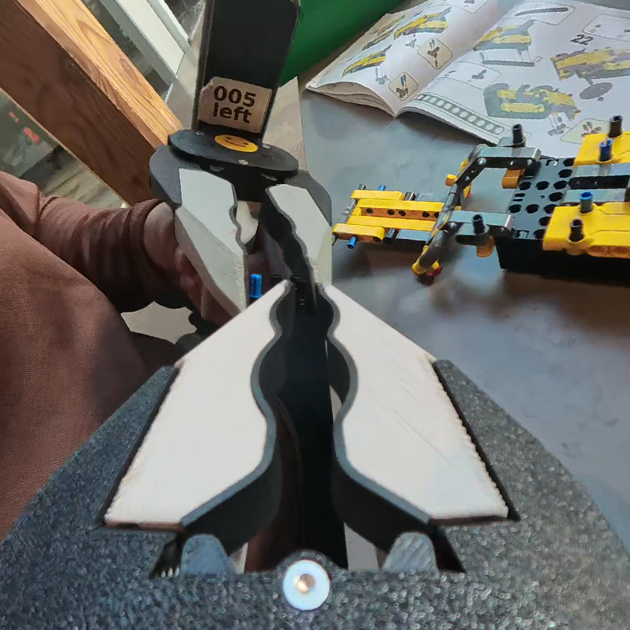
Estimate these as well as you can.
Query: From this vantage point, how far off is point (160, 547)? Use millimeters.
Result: Around 58 mm.
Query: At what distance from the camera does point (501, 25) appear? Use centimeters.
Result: I'd say 33.0 cm.
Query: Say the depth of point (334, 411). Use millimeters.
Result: 224 mm, roughly.
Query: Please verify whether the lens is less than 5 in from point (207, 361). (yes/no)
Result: yes
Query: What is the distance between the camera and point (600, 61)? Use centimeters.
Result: Estimated at 27.0 cm.
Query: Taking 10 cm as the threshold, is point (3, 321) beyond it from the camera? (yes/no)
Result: yes
